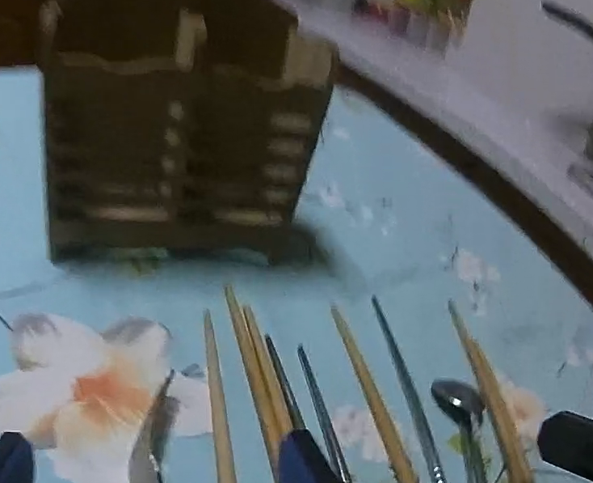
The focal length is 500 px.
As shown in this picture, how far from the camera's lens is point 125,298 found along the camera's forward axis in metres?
0.249

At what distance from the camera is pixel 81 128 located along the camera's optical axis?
221 millimetres

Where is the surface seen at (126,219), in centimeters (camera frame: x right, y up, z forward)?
(-9.2, 1.3, 26.1)

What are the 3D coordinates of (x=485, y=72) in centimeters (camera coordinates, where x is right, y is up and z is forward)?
(39.5, 33.7, 91.1)

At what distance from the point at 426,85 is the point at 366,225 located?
402 millimetres

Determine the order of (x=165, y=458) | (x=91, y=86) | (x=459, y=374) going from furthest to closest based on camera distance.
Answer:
(x=459, y=374) > (x=91, y=86) > (x=165, y=458)

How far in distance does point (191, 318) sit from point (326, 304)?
0.085 m

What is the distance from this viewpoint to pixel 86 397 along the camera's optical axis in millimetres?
192

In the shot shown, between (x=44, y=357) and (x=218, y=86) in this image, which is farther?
(x=218, y=86)

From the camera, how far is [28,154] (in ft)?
1.121

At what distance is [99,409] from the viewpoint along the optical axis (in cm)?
19.0

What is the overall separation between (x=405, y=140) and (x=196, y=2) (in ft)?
1.290

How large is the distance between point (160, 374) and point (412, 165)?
40.4 centimetres

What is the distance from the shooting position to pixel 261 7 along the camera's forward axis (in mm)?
278

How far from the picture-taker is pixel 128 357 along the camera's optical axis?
21.8 cm

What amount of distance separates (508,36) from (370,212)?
681 millimetres

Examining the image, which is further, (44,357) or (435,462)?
(435,462)

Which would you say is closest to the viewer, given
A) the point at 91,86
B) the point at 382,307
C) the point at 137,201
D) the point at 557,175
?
the point at 91,86

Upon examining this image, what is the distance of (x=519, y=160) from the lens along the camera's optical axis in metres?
0.532

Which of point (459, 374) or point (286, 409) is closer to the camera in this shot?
point (286, 409)

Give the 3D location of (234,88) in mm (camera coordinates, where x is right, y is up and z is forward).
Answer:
(-27, 75, 238)

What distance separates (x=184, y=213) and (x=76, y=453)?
14.6 cm

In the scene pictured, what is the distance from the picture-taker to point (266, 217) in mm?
296
